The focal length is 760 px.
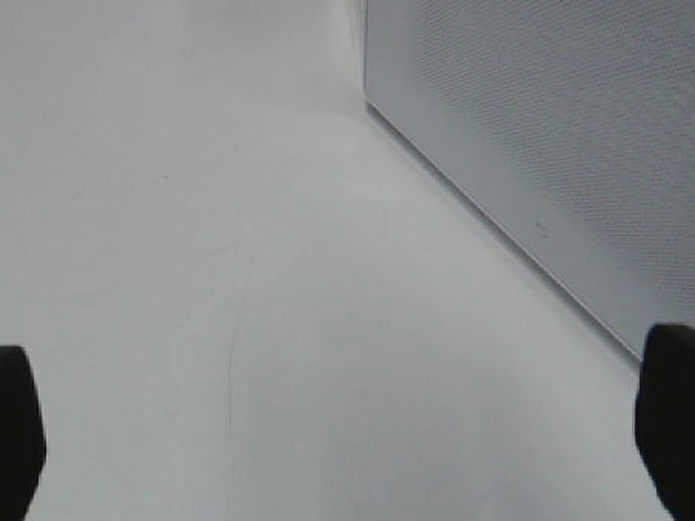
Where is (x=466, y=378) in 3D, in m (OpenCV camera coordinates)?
(0.061, 0.061, 0.395)

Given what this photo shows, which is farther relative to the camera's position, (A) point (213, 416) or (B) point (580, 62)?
(A) point (213, 416)

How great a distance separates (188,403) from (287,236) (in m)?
0.12

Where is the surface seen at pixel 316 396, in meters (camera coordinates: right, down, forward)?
(-0.016, 0.069, 0.389)

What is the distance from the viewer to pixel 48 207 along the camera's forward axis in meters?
0.47

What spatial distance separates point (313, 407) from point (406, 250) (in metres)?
0.12

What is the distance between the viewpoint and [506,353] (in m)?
0.40

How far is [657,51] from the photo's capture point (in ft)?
0.98

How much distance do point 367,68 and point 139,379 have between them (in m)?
0.25

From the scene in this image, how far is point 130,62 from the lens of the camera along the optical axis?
1.865ft

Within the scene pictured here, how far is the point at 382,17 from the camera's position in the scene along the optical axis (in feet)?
1.52

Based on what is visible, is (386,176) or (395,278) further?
(386,176)

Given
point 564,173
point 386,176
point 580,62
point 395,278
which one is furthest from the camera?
point 386,176

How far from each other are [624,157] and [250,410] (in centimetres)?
21.5

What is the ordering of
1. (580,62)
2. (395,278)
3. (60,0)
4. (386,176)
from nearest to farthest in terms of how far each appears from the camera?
(580,62)
(395,278)
(386,176)
(60,0)

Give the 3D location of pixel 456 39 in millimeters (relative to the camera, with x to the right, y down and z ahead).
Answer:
(59, -119, 408)

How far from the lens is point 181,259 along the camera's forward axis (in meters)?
0.45

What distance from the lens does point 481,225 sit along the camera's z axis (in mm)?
461

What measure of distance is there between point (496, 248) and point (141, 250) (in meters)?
0.21

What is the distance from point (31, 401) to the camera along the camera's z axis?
4.74 inches

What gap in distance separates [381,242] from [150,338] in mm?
143

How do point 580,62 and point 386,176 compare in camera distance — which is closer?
point 580,62

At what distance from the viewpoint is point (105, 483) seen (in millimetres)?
361
